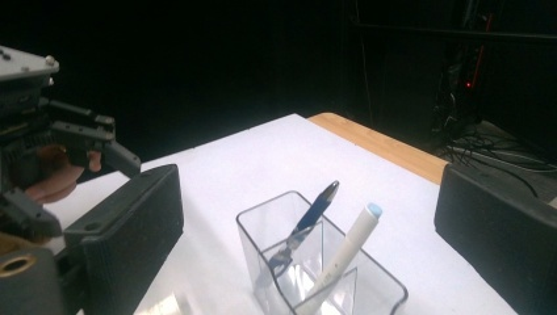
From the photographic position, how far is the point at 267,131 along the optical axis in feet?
1.989

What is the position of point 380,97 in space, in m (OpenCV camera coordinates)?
(0.587, -0.348, 1.630)

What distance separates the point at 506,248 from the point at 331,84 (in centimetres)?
140.6

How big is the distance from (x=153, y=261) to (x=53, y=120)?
0.253 metres

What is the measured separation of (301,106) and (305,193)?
95.8cm

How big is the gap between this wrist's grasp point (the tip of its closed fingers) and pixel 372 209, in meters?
0.090

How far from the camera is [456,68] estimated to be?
1.726 metres

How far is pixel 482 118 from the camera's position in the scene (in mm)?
1859

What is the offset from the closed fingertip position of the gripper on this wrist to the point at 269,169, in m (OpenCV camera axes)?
(-0.022, 0.011, 0.368)

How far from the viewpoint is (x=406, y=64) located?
1484mm

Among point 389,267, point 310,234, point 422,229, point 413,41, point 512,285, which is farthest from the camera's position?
point 413,41

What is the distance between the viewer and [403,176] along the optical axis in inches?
16.83

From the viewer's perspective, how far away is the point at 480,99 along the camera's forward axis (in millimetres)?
1827

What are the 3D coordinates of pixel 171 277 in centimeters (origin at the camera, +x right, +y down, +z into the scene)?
(-11.6, 13.0, 30.9)

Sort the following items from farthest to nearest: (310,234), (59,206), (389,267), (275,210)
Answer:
1. (59,206)
2. (389,267)
3. (275,210)
4. (310,234)

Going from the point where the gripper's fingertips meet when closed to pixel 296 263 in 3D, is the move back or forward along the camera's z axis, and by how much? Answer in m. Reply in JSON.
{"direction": "forward", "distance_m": 0.132}

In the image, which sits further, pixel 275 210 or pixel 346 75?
pixel 346 75

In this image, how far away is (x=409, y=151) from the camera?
0.527 meters

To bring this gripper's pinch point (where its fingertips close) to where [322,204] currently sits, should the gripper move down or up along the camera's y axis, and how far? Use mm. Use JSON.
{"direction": "down", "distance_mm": 27}

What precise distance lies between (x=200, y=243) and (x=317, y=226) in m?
0.181

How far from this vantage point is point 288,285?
0.971 ft

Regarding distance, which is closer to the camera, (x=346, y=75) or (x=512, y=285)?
(x=512, y=285)

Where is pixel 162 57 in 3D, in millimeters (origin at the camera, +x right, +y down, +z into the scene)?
(-352, -310, 866)

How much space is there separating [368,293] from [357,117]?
1.501 m

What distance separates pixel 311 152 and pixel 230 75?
0.639 metres

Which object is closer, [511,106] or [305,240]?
[305,240]

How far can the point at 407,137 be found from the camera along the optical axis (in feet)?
5.409
